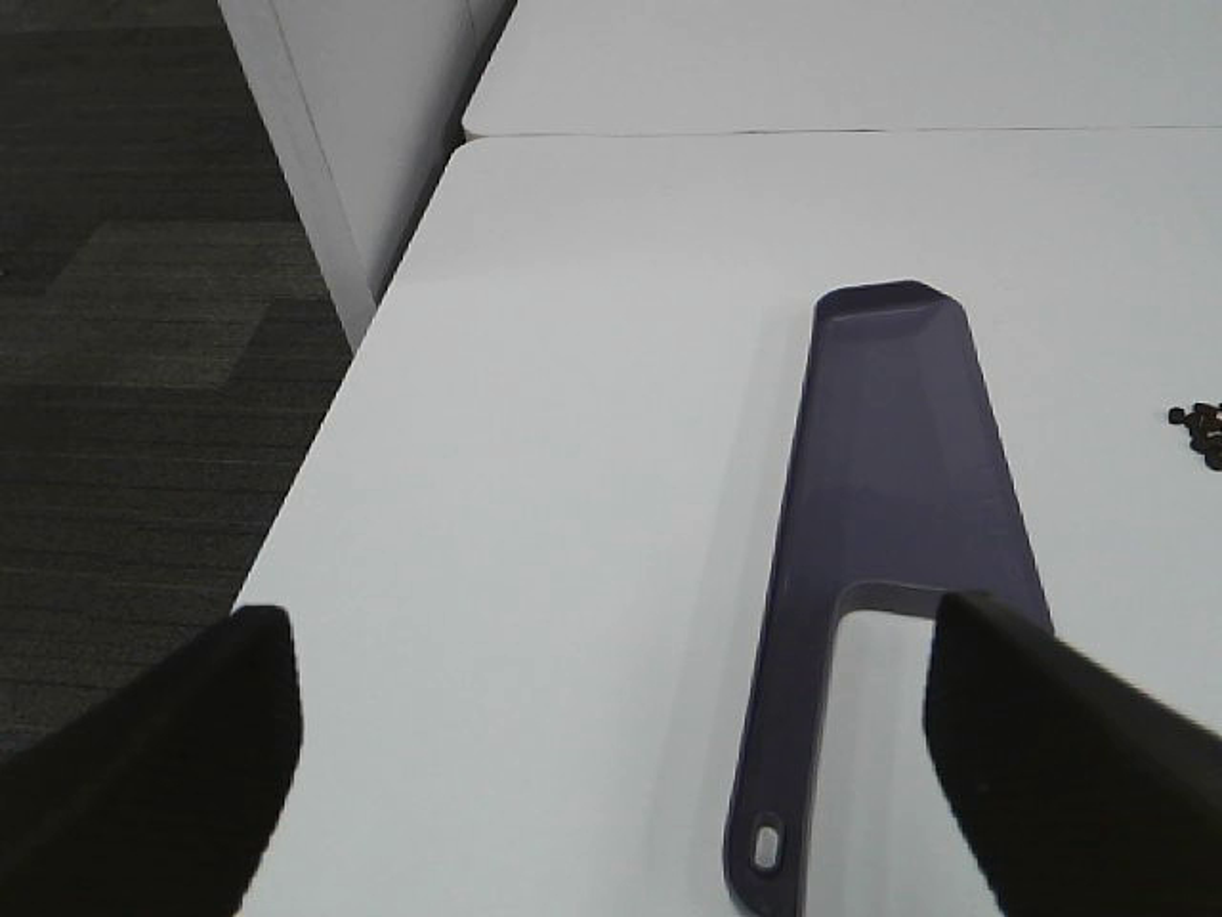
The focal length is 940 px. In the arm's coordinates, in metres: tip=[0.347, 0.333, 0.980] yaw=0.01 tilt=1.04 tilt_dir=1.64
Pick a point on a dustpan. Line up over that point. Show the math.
Dustpan: at (888, 478)
Where the gripper would land: below the picture
Gap right in the picture ~ 0.118 m
Gap up in the picture ~ 0.216 m
Picture right, in the arm's axes = (cos(yaw), sin(yaw)) = (cos(0.01), sin(0.01)) = (1.000, 0.010)
Picture up, in the arm's axes = (-sin(yaw), cos(yaw)) = (-0.010, 1.000)
Move = gap right * picture right + gap up * picture up = 0.118 * (1.000, 0.010) + 0.216 * (-0.010, 1.000) = (0.116, 0.217) m
New position = tip + move = (0.347, 0.333) + (0.116, 0.217) = (0.463, 0.550) m
Length of the move = sqrt(0.116**2 + 0.217**2) = 0.246 m
Lined up to begin with (within 0.02 m)? 0.246 >= 0.02, so no
